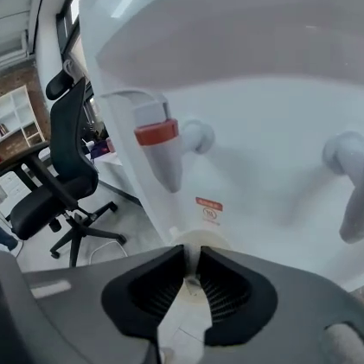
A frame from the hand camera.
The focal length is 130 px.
Check which of the spot at pixel (263, 252) and the spot at pixel (211, 111) is farther from the camera.
A: the spot at pixel (211, 111)
B: the spot at pixel (263, 252)
B

Tell me which of the spot at pixel (77, 122) and the spot at pixel (120, 201) is more distant from the lens.
A: the spot at pixel (120, 201)
B: the spot at pixel (77, 122)
A

Camera-to-spot at pixel (102, 144) range?
A: 116.1 cm
B: 401.6 cm
C: 215.9 cm
A

